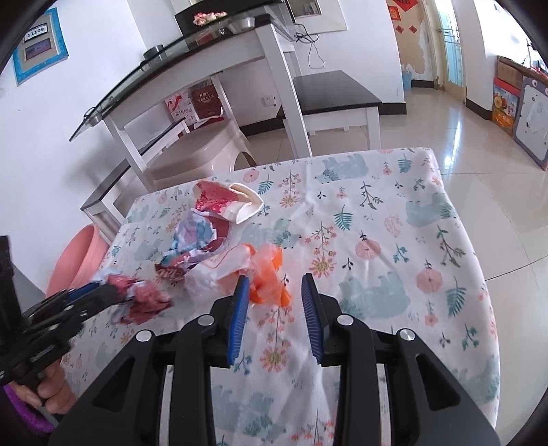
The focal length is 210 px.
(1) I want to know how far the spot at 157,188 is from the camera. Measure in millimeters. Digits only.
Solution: 616
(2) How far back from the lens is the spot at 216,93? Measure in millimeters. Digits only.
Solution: 1340
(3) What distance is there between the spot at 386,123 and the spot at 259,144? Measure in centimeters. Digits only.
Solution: 103.3
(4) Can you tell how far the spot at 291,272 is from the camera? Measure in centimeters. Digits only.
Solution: 17.8
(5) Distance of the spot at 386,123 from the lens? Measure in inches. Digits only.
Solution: 53.0
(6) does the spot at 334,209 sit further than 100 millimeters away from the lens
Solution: Yes
